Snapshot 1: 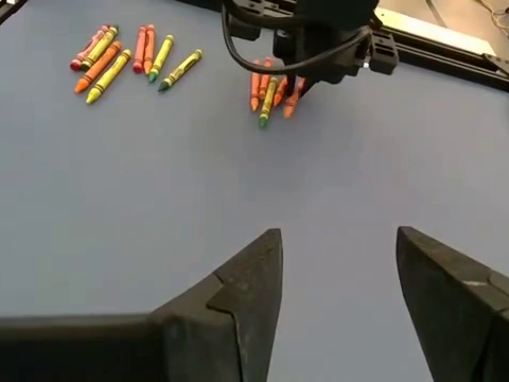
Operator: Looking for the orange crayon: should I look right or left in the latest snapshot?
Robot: left
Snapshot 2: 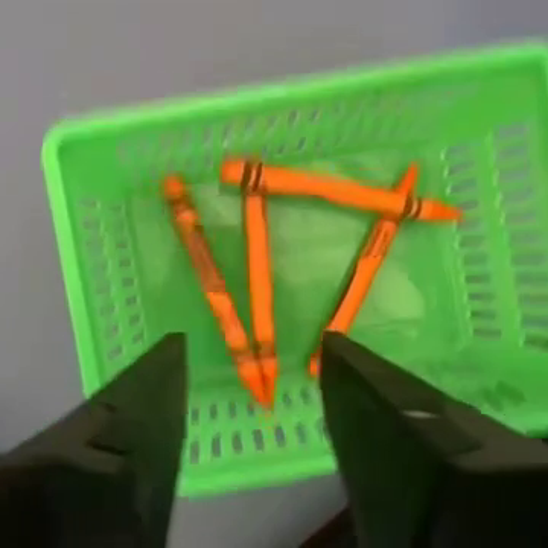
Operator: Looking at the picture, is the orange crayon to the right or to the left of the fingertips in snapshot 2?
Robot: left
